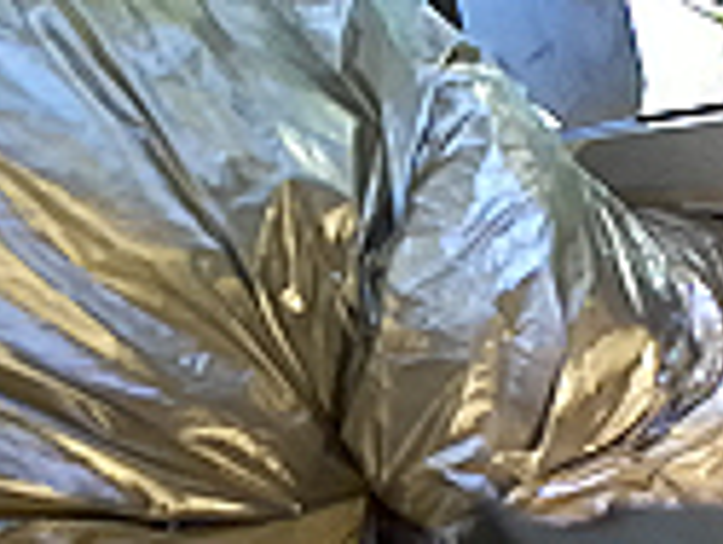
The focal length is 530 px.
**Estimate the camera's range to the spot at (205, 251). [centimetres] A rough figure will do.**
13 cm

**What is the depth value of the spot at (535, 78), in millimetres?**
571 mm

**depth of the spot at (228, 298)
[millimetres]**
126 mm

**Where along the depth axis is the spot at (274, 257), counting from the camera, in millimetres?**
126 mm

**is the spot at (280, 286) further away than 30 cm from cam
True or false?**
false

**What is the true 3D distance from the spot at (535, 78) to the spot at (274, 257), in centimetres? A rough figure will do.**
53 cm

